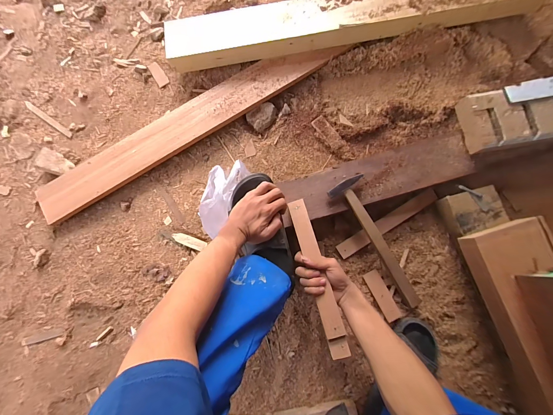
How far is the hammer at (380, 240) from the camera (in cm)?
59.9
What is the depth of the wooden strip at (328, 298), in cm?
53.9
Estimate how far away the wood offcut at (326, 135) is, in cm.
70.9
